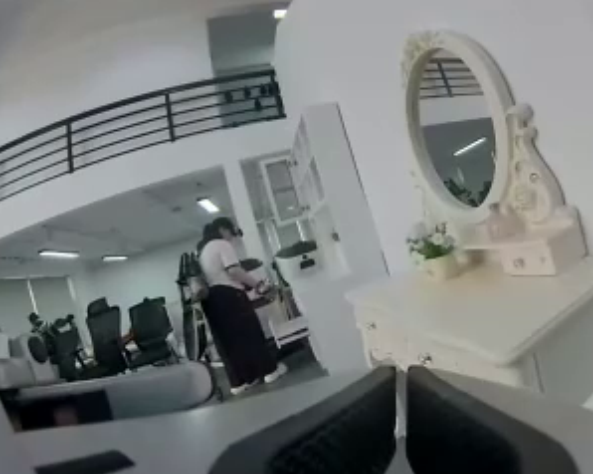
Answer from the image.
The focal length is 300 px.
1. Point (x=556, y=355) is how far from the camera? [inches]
Somewhere near 14.2 in.
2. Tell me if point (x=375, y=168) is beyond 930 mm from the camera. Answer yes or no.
yes
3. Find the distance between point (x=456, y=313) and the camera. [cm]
Looks like 55.8 cm.
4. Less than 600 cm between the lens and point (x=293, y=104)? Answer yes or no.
yes
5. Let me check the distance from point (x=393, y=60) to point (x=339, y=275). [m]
1.282 m
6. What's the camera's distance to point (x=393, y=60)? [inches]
The camera is 44.5 in from point (x=393, y=60).
